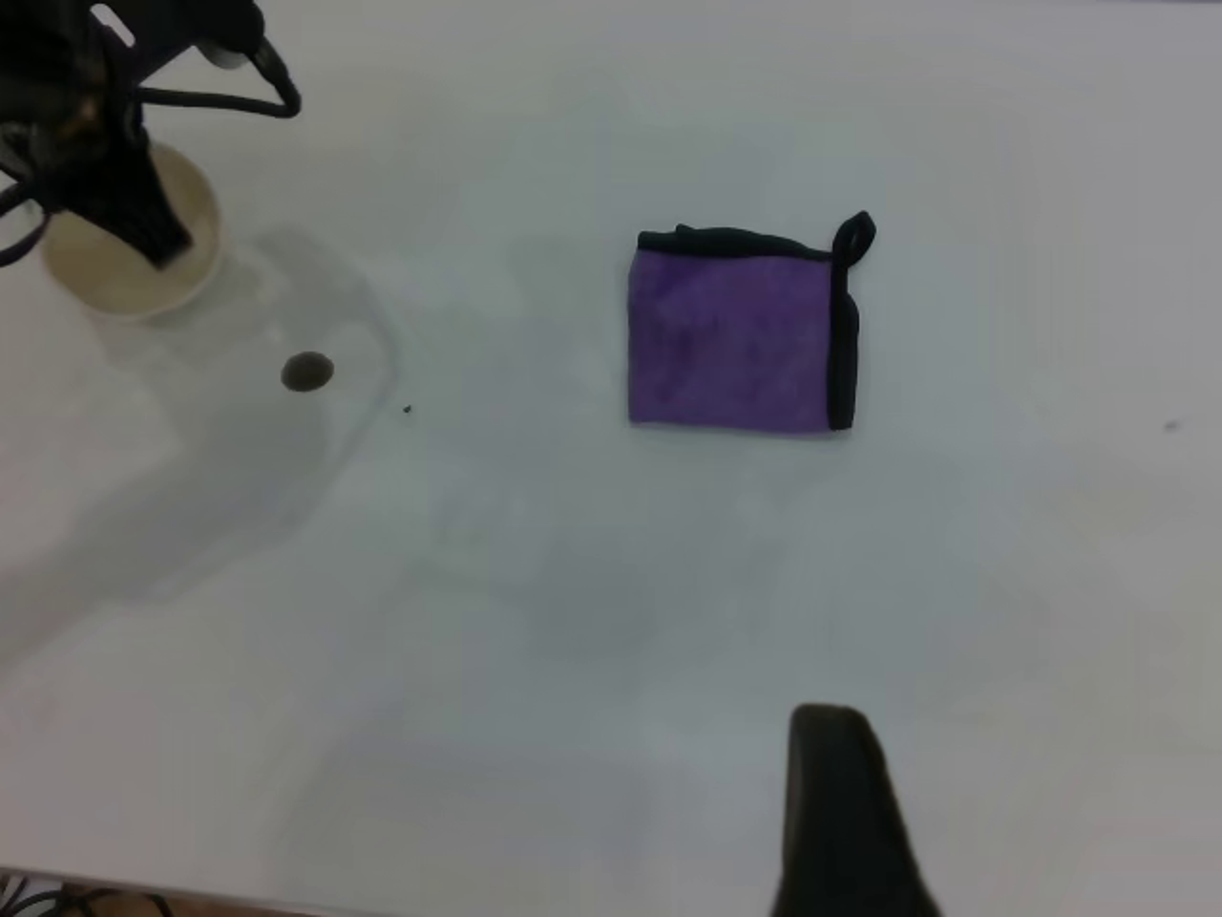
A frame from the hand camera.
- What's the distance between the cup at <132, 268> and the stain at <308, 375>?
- 0.101 m
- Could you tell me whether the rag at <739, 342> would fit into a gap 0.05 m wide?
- No
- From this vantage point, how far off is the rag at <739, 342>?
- 0.587 m
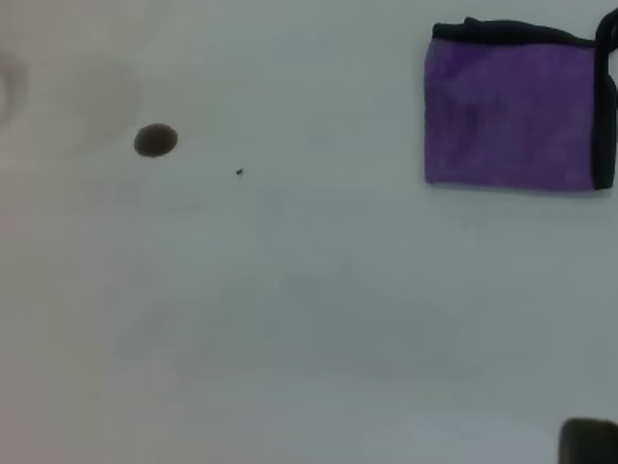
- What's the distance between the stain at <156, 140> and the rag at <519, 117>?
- 0.224 m
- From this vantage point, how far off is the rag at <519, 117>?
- 0.586 m
